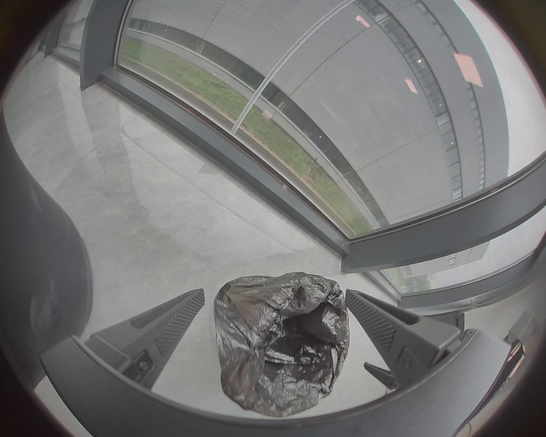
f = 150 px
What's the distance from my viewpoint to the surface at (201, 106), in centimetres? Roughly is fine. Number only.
39
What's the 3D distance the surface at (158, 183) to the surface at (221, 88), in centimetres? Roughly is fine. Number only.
33
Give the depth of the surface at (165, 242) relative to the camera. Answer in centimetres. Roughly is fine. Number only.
30
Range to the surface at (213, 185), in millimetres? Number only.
428
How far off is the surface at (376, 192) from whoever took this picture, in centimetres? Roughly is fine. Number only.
48
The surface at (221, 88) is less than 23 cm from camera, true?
No
